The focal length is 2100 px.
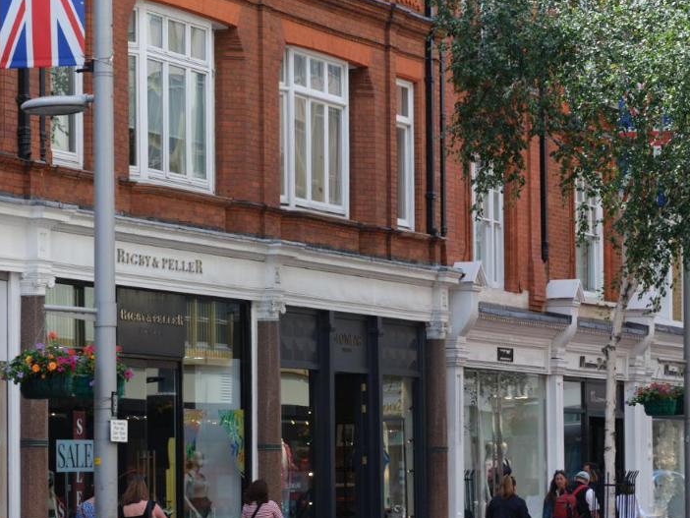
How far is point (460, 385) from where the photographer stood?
32.7m

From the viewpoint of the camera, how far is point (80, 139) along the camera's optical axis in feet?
80.3

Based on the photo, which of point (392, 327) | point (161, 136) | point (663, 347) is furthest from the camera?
point (663, 347)

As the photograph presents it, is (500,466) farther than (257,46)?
Yes

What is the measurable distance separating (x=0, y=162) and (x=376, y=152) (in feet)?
29.3

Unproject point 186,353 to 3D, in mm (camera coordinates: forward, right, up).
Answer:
(26407, -1986, -1182)

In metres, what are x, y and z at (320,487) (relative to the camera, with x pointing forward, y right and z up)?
(29.33, -0.34, -3.18)

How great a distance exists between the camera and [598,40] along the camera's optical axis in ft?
88.4

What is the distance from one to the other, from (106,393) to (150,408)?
904 centimetres

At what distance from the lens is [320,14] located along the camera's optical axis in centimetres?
2947

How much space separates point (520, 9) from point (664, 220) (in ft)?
11.1

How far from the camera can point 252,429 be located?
90.9ft

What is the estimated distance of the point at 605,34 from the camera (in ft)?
87.9

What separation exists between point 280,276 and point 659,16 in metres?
6.03

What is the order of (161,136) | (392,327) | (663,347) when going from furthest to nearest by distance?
(663,347) → (392,327) → (161,136)

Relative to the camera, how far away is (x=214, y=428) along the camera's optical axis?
27.1 metres

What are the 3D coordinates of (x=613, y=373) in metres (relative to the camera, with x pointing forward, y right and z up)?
(27.17, 3.49, -1.48)

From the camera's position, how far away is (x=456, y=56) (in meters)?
28.1

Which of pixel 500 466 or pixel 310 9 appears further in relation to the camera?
pixel 500 466

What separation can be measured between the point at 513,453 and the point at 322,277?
7511mm

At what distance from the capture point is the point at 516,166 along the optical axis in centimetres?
2926

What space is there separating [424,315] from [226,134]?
5594 mm

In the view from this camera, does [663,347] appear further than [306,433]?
Yes
